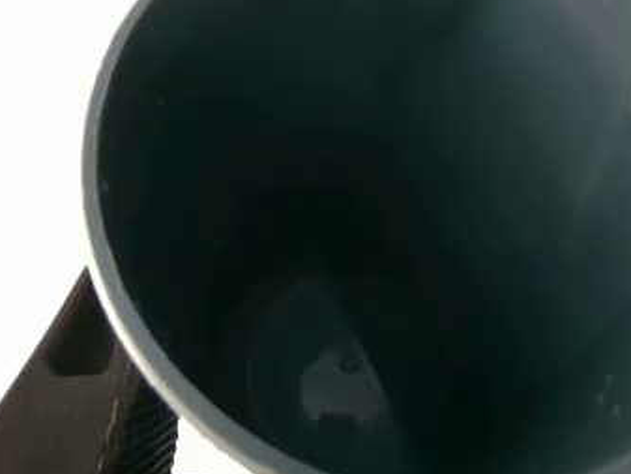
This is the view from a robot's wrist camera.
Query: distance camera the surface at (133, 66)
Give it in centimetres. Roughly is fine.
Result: That's 7 centimetres.
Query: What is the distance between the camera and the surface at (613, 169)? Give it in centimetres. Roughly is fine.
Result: That's 9 centimetres.
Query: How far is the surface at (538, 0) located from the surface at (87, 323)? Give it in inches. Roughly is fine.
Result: I get 3 inches.
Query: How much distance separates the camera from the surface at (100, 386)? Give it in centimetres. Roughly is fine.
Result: The depth is 8 centimetres.
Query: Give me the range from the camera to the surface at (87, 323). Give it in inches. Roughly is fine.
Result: 3 inches from the camera.
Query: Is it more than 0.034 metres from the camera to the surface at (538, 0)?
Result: Yes
